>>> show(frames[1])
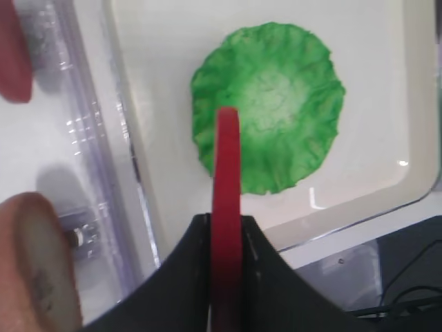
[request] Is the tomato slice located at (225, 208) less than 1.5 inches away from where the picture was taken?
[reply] no
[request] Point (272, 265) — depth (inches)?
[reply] 3.3 inches
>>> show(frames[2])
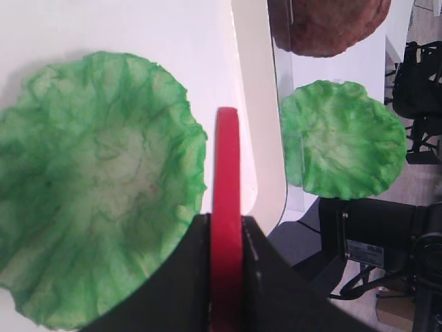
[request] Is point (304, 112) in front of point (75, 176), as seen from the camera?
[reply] no
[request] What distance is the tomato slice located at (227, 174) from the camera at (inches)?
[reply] 3.8 inches
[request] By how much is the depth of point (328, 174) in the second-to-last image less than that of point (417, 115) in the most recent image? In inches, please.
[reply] 95.2 inches
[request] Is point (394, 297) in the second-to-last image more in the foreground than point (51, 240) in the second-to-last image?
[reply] no
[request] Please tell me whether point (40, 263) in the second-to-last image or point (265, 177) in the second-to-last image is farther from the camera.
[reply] point (265, 177) in the second-to-last image
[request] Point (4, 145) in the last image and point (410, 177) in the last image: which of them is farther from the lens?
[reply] point (410, 177) in the last image
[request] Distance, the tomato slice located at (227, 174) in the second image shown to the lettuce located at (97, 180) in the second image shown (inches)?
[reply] 2.9 inches
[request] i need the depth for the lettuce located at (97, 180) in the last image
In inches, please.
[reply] 5.8 inches
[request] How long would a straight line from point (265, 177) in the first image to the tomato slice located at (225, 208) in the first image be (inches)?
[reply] 6.3 inches
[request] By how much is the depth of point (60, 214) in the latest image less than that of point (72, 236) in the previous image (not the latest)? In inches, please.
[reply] 3.9 inches
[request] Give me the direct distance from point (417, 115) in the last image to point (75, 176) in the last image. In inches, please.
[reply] 119.9 inches
